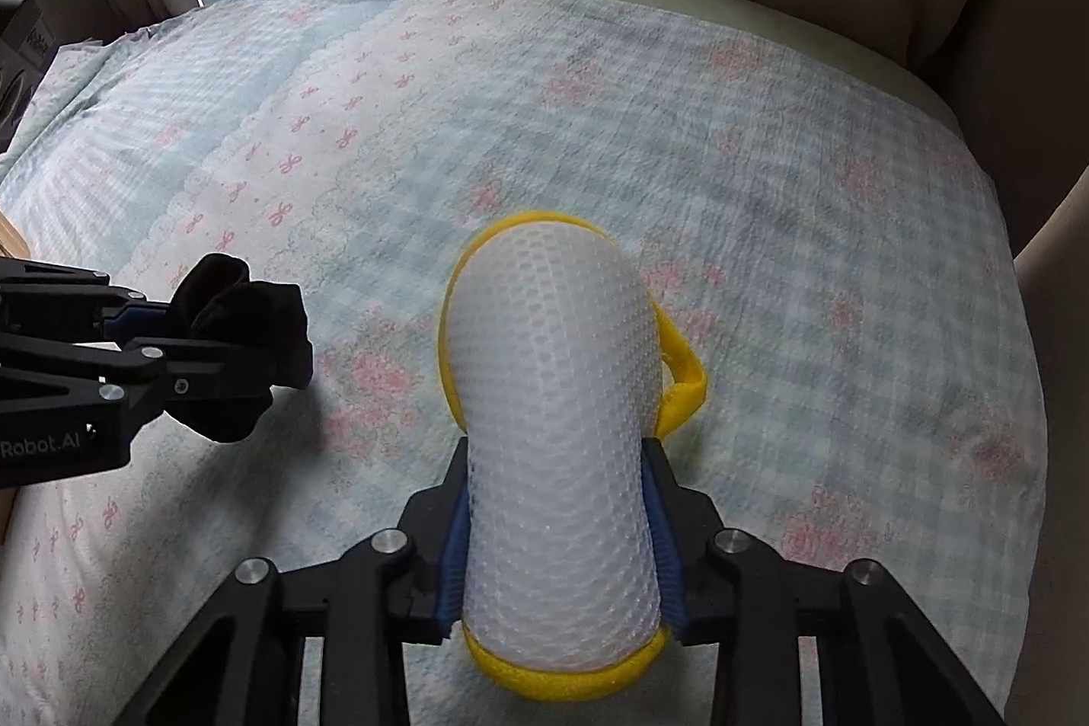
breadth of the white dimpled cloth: 1.4 inches.
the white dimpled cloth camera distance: 3.7 inches.
